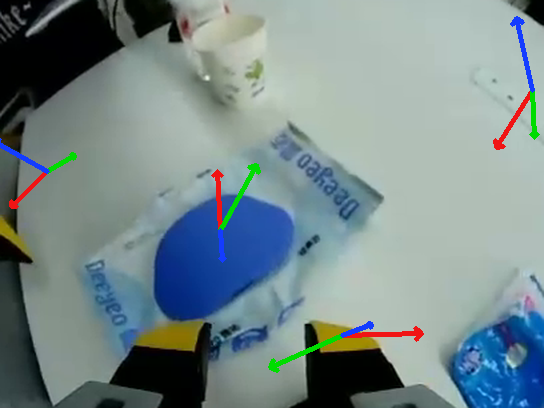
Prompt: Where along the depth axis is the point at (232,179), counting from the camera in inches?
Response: 9.1 inches

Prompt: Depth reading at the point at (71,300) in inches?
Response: 7.6 inches

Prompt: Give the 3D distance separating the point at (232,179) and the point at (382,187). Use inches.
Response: 4.8 inches

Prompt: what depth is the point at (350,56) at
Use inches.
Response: 12.1 inches

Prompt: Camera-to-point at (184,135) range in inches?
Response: 10.6 inches

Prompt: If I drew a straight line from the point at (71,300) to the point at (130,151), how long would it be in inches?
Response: 6.5 inches

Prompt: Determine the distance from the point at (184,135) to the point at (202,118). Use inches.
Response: 1.1 inches

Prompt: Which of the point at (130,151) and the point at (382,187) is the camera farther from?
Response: the point at (130,151)

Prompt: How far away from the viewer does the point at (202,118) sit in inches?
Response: 10.9 inches

